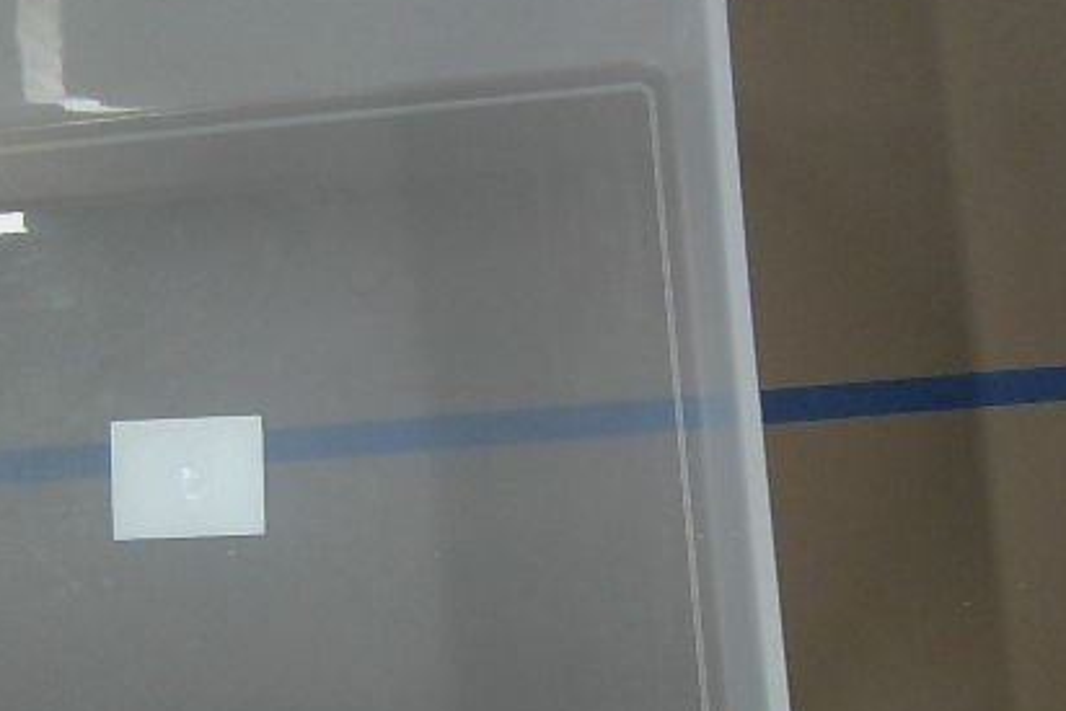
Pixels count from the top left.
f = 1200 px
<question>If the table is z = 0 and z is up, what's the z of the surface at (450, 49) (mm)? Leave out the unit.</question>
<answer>15</answer>
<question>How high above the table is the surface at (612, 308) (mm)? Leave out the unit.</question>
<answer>0</answer>
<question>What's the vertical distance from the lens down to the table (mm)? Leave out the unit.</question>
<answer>346</answer>
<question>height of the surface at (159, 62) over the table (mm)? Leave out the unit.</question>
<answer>26</answer>
